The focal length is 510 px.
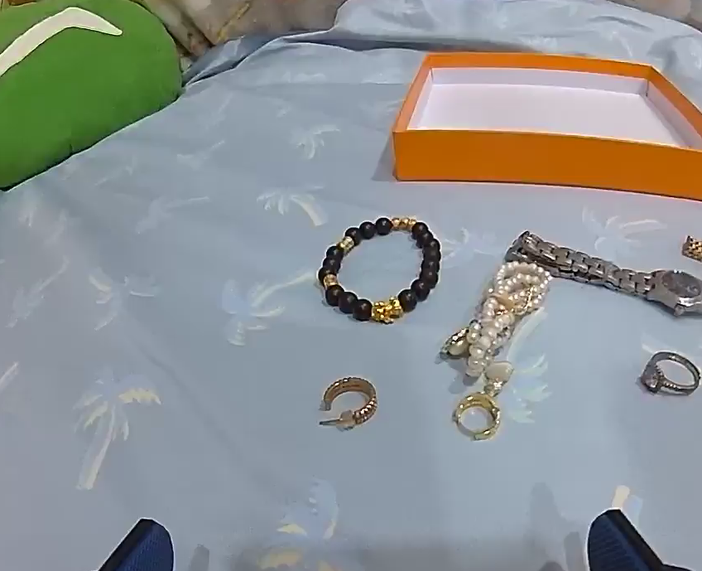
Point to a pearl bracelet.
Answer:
(496, 316)

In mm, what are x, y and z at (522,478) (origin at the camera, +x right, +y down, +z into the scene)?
(50, 55, 133)

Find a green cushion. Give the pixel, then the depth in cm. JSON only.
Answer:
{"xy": [36, 89], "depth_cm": 46.2}

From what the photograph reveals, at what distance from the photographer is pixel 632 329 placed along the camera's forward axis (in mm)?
174

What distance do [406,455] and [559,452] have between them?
0.047 meters

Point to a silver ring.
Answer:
[670,375]

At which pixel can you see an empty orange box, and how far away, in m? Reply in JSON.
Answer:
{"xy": [566, 167], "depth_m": 0.261}

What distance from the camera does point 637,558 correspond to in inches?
3.01

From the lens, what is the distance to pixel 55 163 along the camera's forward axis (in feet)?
1.595

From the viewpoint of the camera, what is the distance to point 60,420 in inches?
7.03

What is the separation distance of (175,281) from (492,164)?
0.587 feet

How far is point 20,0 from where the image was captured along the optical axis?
1.731 ft

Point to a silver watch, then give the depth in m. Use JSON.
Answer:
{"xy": [616, 275], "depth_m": 0.194}

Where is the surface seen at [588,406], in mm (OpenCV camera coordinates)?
(77, 37, 149)

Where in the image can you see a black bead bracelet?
(380, 271)

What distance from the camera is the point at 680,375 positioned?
0.152 metres

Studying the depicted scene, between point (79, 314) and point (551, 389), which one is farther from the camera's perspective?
point (79, 314)

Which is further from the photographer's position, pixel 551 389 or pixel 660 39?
pixel 660 39

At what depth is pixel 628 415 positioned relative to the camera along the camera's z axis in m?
0.143

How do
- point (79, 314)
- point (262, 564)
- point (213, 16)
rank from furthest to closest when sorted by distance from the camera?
point (213, 16)
point (79, 314)
point (262, 564)

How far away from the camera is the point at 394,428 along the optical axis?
15.5 cm

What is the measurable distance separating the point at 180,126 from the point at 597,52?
404 mm

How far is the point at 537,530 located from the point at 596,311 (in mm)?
98
